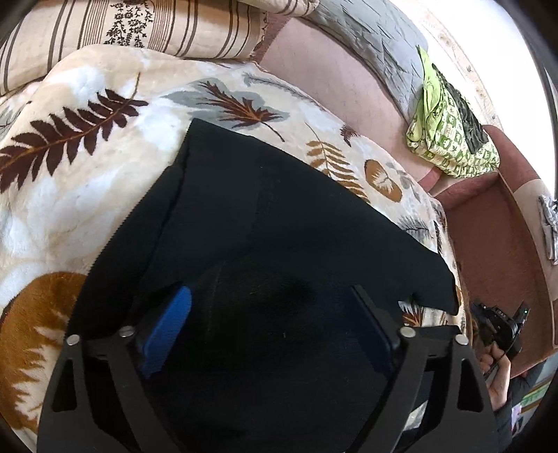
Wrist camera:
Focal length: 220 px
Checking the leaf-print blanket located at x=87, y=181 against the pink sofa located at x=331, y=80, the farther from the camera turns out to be the pink sofa.
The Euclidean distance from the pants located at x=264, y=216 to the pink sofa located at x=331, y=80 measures 0.492 meters.
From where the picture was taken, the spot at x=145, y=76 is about 0.165 meters away.
